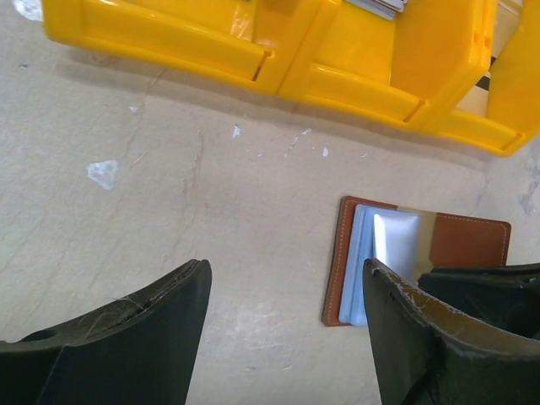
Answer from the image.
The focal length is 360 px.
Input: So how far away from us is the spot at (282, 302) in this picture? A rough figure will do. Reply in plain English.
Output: The camera sees the spot at (282, 302) at a depth of 11 inches.
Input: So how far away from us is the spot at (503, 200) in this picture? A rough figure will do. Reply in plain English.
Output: The camera sees the spot at (503, 200) at a depth of 14 inches.
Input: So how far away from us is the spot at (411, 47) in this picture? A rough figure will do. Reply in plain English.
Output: The camera sees the spot at (411, 47) at a depth of 11 inches.
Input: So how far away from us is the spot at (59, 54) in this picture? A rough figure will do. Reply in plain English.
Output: The camera sees the spot at (59, 54) at a depth of 8 inches.
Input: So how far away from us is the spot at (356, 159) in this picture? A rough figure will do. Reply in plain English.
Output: The camera sees the spot at (356, 159) at a depth of 11 inches.
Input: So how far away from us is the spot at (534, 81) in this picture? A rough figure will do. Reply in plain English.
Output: The camera sees the spot at (534, 81) at a depth of 11 inches.
